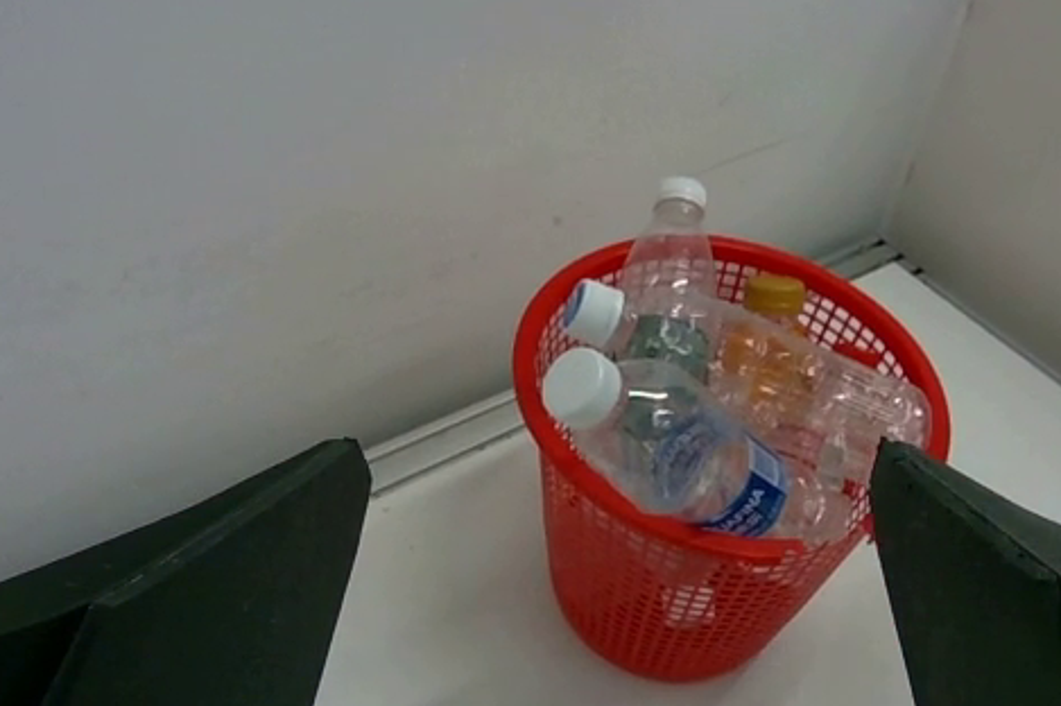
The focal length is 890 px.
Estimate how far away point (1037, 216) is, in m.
0.95
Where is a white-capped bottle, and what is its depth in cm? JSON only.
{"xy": [648, 428], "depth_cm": 38.6}
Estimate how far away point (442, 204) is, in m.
0.64
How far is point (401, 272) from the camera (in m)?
0.65
